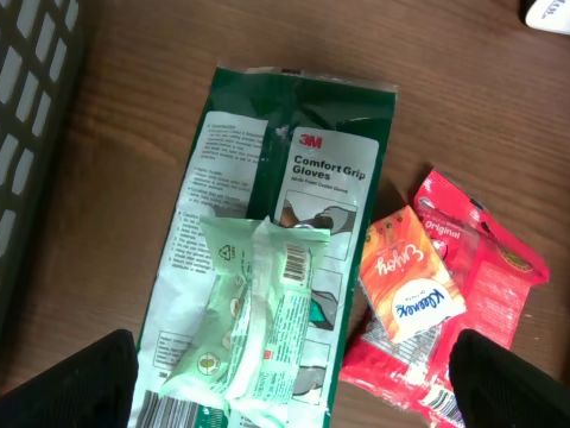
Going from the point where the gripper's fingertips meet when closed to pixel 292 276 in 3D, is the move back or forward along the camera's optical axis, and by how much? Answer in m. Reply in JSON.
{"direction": "forward", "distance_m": 0.139}

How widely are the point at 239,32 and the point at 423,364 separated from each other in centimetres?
28.3

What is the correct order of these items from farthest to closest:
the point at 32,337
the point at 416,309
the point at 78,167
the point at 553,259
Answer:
the point at 553,259
the point at 78,167
the point at 32,337
the point at 416,309

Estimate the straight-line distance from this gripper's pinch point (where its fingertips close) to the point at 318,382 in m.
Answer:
0.170

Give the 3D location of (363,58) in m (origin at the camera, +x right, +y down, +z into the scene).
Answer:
(0.066, -0.130, 0.323)

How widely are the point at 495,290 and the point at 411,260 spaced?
0.213 feet

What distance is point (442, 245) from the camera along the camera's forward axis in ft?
0.858

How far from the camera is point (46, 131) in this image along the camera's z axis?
0.826 ft

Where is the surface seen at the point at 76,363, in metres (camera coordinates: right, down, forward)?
(-0.041, 0.029, 0.075)

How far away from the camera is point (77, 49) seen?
27.6 centimetres

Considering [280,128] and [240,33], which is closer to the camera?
[280,128]

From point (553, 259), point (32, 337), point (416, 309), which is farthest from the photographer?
point (553, 259)

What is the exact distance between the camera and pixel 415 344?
248mm

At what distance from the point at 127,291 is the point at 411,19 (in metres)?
0.322

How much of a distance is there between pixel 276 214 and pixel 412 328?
4.43 inches

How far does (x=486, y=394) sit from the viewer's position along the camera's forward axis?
79mm

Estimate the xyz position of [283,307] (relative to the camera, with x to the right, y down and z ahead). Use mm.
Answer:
(-1, 56, 231)

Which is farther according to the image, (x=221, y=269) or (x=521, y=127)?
(x=521, y=127)

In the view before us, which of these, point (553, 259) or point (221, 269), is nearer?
point (221, 269)

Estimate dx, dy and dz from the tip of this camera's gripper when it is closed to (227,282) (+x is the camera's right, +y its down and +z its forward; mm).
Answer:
(-37, 9, 149)

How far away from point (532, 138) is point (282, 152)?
0.225m

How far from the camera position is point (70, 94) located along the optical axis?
28.5 centimetres

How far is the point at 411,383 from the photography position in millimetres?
248

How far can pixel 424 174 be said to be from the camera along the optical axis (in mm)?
309

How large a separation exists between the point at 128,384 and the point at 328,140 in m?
0.208

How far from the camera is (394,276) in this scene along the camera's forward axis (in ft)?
0.794

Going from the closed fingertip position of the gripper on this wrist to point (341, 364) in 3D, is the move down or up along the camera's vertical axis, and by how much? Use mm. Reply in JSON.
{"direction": "down", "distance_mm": 68}
